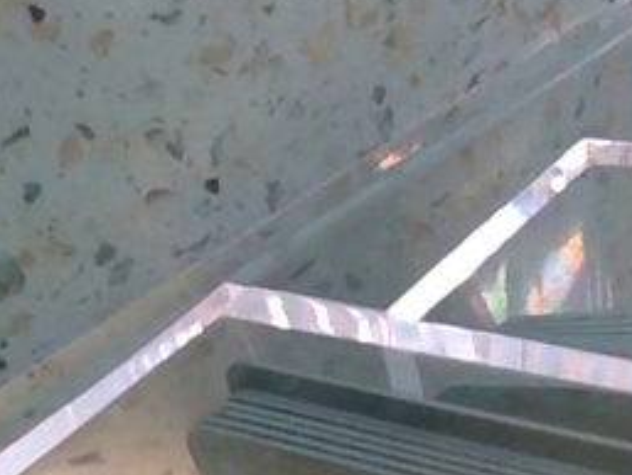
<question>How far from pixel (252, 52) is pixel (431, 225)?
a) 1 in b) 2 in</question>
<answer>a) 1 in</answer>
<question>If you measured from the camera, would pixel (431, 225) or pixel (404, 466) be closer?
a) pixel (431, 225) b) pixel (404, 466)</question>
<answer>b) pixel (404, 466)</answer>
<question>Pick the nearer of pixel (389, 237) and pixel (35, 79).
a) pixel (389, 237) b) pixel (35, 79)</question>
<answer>b) pixel (35, 79)</answer>
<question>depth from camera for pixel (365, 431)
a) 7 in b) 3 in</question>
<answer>b) 3 in</answer>
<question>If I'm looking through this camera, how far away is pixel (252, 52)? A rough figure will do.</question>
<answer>3 in</answer>
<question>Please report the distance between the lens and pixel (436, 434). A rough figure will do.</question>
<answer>3 in</answer>
